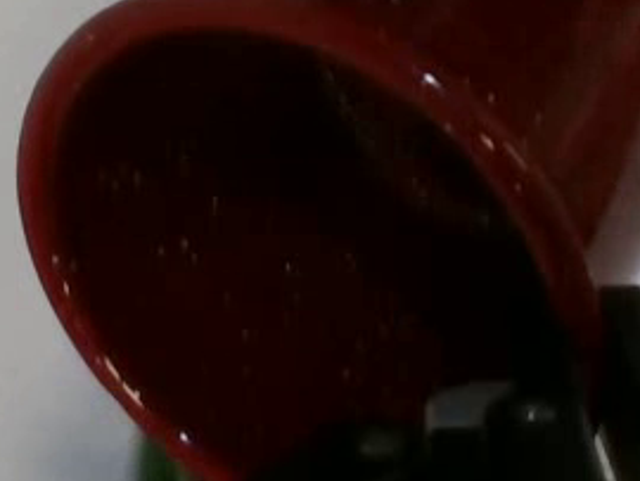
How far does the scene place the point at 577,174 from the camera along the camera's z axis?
0.566ft

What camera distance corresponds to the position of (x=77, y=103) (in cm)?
18.5

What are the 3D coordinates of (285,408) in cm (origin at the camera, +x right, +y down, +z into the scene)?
(-0.5, 2.6, 22.1)

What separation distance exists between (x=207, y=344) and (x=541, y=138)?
76 millimetres

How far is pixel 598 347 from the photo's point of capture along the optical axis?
16.8cm

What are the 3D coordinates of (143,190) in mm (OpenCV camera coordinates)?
(-27, -8, 217)

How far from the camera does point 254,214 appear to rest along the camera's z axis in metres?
0.237

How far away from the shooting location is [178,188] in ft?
0.733

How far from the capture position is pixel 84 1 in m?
0.452

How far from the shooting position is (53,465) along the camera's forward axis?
42.6cm

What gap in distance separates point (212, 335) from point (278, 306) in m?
0.014

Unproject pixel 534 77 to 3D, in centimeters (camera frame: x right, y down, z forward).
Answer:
(2.6, -2.0, 17.1)

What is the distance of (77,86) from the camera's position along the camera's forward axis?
0.596 ft

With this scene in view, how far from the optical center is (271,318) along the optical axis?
23.1cm
